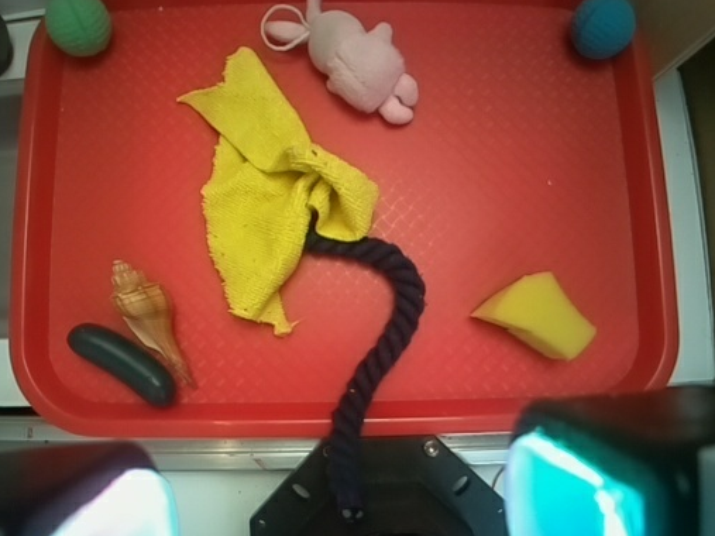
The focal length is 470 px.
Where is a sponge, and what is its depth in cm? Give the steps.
Location: (538, 315)
Edge pixels: (505, 288), (563, 360)
Size in the image = sqrt((563 - 505)^2 + (360 - 288)^2) = 92 px
True size ≈ 5.6 cm
Distance = focal length * true size / size in the image = 470 * 5.6 / 92 = 28.6 cm
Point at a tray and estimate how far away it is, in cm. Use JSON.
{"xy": [523, 172], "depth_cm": 29.1}
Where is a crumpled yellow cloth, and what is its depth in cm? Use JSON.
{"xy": [263, 193], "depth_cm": 26.9}
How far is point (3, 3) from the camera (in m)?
0.29
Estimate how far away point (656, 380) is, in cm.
27.4
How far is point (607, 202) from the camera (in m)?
0.29
